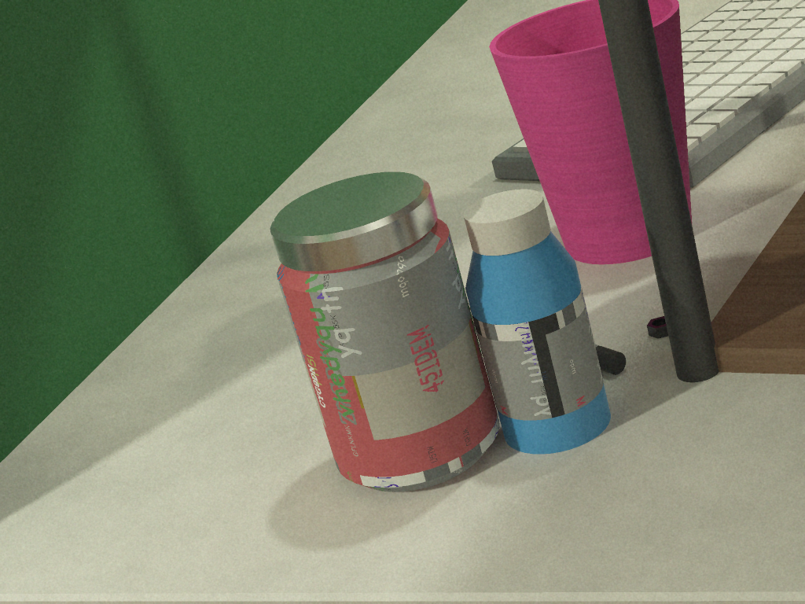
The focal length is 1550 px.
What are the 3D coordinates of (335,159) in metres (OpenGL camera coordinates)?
(-0.043, 0.091, -0.993)

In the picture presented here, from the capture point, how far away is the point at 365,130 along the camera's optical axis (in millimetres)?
1033

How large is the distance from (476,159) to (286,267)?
366 millimetres

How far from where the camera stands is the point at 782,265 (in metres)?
0.659

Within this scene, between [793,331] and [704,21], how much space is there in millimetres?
446

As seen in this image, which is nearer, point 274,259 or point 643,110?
point 643,110

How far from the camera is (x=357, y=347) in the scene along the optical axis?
56.0 centimetres

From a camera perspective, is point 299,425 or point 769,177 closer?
point 299,425

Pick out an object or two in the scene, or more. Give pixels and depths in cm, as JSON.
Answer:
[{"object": "jar", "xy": [385, 331], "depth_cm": 55.7}, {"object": "bottle", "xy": [533, 326], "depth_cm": 56.7}]

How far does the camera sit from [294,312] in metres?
0.571

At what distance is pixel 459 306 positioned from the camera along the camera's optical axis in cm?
57.5

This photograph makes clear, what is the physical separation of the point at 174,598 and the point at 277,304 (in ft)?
0.830

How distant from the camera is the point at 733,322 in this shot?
0.623 m

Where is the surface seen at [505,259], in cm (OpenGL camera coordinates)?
(3.7, 1.5, -56.3)

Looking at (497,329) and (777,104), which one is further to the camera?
(777,104)

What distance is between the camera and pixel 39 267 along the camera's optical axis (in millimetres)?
745

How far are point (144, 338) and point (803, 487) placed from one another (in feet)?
1.267

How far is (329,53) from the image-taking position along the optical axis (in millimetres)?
1052
